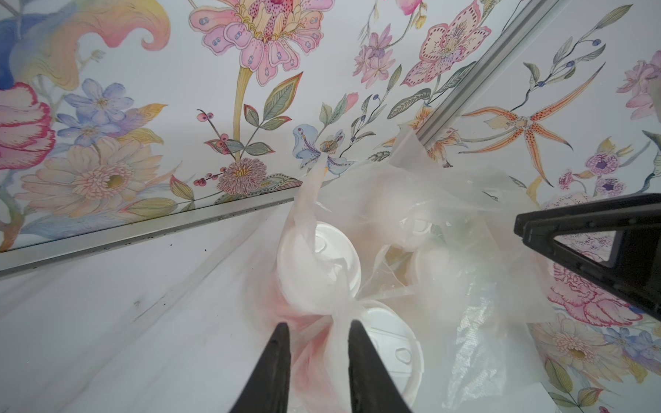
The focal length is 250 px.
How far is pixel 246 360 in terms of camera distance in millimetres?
325

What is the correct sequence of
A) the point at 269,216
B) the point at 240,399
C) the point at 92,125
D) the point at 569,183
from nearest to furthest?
1. the point at 240,399
2. the point at 92,125
3. the point at 269,216
4. the point at 569,183

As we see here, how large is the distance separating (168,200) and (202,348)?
20.7cm

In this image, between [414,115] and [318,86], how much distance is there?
12.10 inches

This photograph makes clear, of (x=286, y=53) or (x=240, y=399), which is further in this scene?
(x=286, y=53)

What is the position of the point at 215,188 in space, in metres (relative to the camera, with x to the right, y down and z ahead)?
(-0.196, -0.030, 0.410)

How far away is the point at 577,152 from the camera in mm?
465

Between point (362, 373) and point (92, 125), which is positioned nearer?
point (362, 373)

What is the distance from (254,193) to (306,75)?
0.236 meters

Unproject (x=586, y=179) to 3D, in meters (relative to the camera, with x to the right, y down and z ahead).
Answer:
(0.464, -0.046, 0.465)

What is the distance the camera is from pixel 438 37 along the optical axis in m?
0.402

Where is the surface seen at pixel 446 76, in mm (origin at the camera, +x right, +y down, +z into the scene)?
(241, -252, 513)

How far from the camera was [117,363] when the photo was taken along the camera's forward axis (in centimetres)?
26.9

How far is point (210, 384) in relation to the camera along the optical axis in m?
0.297

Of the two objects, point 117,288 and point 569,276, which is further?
point 569,276

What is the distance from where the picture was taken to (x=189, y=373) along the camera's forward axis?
0.293 meters

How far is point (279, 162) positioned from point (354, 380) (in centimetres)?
40.9

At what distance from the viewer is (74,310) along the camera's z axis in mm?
274

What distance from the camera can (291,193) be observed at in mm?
513

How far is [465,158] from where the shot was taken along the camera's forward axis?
0.602 m

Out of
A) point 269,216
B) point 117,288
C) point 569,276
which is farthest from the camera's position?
point 569,276

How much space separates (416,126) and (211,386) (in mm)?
623

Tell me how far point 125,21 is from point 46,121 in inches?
4.72
